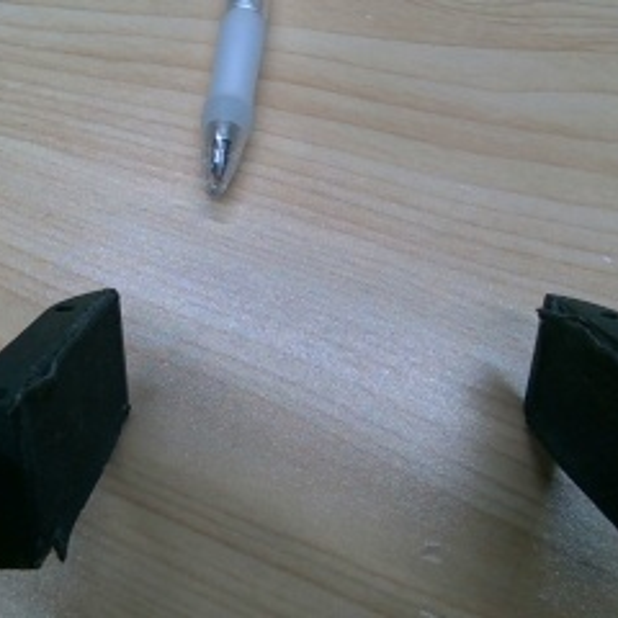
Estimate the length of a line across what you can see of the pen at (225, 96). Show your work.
Actual size ≈ 1.0 cm
Edge pixels: (209, 94), (252, 101)
Size in the image = √((252 − 209)² + (101 − 94)²) = 44 px
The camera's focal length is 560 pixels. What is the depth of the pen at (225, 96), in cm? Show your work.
Depth = focal length × actual size ÷ size in the image = 560 × 1.0 ÷ 44 = 12.7 cm
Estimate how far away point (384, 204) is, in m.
0.13
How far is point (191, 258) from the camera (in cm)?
12.0
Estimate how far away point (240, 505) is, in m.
0.10
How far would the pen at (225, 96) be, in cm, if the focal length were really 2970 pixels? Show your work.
Depth = focal length × actual size ÷ size in the image = 2970 × 1.0 ÷ 44 = 67.5 cm
